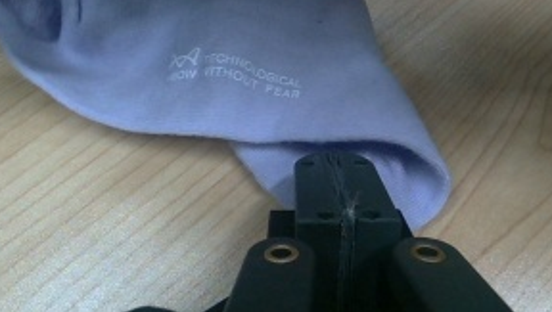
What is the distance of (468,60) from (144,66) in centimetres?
10.2

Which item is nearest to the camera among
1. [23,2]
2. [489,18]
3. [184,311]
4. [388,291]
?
[388,291]

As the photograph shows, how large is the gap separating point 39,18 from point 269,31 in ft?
0.224

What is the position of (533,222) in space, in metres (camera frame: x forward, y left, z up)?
(0.107, -0.069, -0.018)

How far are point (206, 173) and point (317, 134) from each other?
0.120 ft

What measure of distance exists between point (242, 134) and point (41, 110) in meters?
0.072

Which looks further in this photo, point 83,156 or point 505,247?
point 83,156

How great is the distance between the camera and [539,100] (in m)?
0.127

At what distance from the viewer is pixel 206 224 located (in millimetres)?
113

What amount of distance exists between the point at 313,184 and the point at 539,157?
0.245 ft

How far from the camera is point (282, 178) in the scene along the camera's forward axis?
0.330ft

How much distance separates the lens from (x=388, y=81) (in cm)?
11.4

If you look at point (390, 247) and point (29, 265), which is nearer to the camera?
point (390, 247)

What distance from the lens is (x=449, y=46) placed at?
5.48 inches

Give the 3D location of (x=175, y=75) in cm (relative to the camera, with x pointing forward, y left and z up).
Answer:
(11.6, 2.7, 2.2)

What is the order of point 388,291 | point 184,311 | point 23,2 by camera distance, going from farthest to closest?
point 23,2
point 184,311
point 388,291

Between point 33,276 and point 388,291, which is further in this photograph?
point 33,276

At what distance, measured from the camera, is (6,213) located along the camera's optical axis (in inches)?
4.64

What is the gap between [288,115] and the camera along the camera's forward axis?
0.108 metres

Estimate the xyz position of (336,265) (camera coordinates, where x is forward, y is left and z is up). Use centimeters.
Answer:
(7.7, -1.1, -2.0)

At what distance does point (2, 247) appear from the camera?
11.3cm

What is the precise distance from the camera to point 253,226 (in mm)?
112
